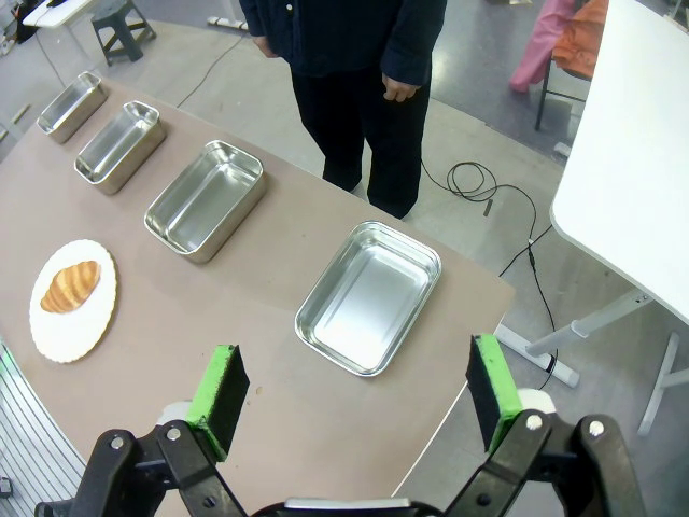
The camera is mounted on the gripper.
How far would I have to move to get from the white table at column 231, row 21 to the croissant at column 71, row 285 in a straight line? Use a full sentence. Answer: The real-world distance between the white table at column 231, row 21 and the croissant at column 71, row 285 is approximately 246.5 centimetres.
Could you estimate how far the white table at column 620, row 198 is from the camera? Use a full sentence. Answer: From the viewpoint of this photo, the white table at column 620, row 198 is 57.3 centimetres away.
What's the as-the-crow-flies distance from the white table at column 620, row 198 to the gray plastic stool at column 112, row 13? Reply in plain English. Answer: Straight-line distance, the white table at column 620, row 198 to the gray plastic stool at column 112, row 13: 275.5 centimetres.
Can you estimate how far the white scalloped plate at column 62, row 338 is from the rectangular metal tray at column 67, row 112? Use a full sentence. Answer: The vector from the rectangular metal tray at column 67, row 112 to the white scalloped plate at column 62, row 338 has a length of 61.3 centimetres.
